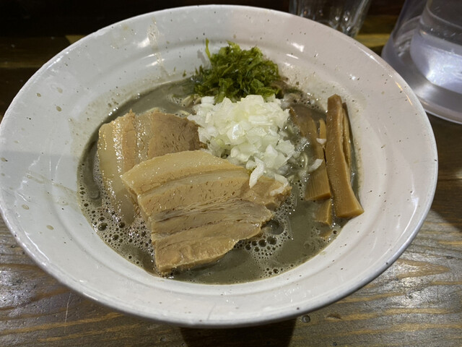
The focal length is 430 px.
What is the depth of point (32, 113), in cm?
22.6
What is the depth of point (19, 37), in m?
0.34
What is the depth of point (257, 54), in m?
0.29
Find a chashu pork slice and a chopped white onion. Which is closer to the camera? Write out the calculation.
Chashu pork slice: pixel (200, 207), depth ≈ 21.8 cm
Chopped white onion: pixel (246, 134), depth ≈ 24.5 cm
Compare the depths: 21.8 < 24.5
Closer to the camera: chashu pork slice
